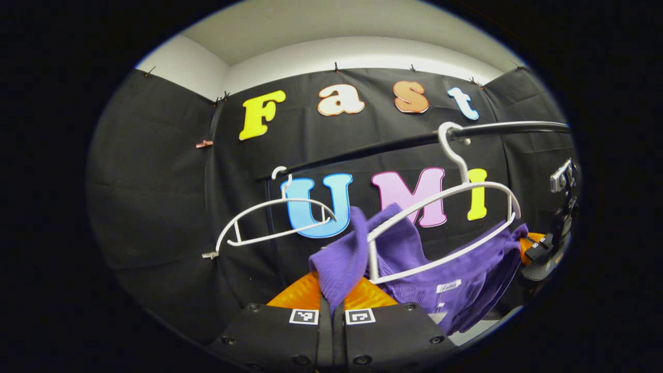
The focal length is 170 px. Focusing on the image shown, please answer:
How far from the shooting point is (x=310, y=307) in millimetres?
73

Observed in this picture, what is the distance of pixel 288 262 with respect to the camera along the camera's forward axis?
0.740m

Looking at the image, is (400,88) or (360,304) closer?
(360,304)

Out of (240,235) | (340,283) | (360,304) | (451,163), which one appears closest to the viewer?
(360,304)

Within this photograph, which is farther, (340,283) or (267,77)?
(267,77)

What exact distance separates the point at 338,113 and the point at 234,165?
2.059ft

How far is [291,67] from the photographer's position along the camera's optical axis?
2.743 ft

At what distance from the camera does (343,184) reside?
0.717 m

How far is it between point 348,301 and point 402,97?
38.55 inches

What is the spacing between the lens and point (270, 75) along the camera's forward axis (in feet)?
2.833

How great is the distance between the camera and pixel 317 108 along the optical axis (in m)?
0.753

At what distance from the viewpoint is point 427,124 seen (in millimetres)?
695

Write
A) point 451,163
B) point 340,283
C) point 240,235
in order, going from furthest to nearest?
point 240,235, point 451,163, point 340,283

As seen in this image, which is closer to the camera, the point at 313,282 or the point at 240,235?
the point at 313,282

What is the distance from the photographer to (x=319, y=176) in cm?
73.3

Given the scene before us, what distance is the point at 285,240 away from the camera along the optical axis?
0.740 meters

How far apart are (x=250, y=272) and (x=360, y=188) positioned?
806 mm

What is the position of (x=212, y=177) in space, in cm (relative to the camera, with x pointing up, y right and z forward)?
(8.2, -68.8, 77.1)

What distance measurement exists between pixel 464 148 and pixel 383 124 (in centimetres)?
47.8

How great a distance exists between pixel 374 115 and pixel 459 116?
1.803ft

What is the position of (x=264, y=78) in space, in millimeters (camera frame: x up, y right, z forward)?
(919, -485, 869)

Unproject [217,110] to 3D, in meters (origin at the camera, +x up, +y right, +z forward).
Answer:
(0.621, -0.781, 0.807)

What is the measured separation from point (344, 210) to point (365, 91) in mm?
718
